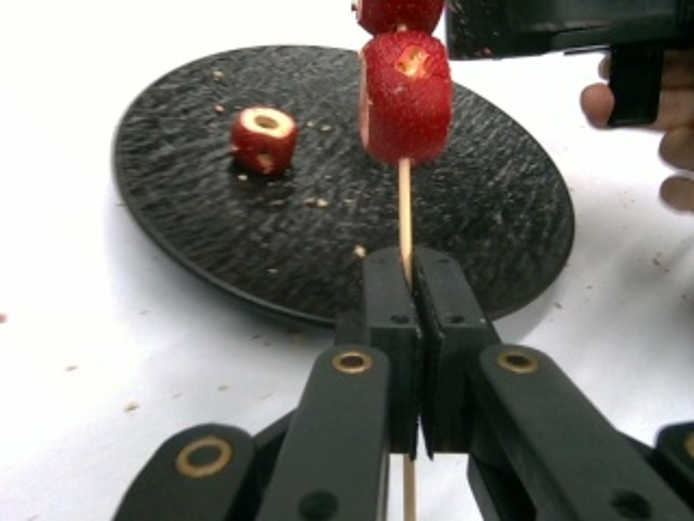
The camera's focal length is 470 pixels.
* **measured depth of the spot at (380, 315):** 0.080 m
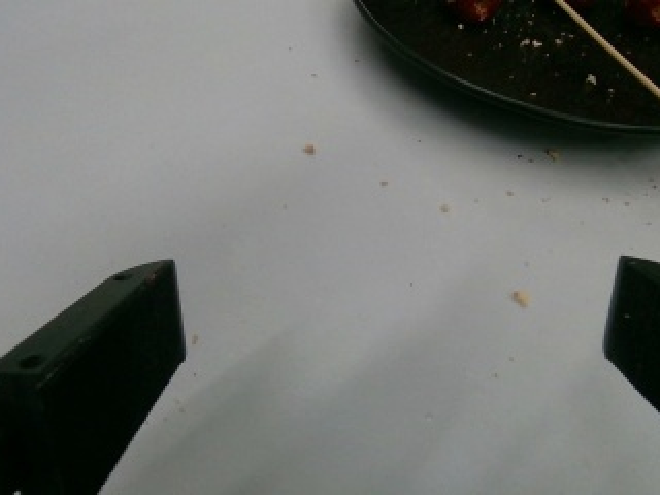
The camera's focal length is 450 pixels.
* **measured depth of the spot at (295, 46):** 0.213 m
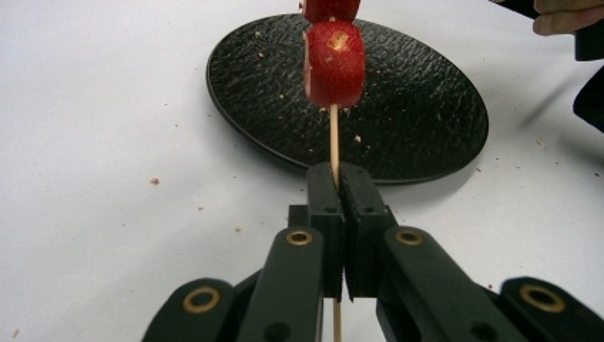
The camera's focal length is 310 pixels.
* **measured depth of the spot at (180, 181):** 0.176 m
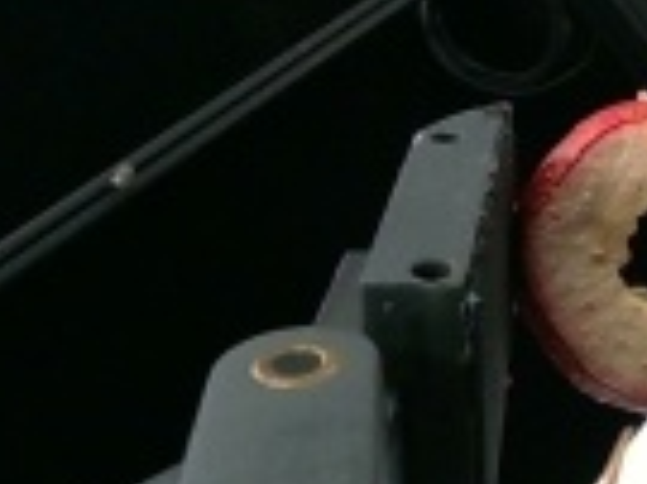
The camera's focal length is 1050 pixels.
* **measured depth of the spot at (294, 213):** 1.391 m
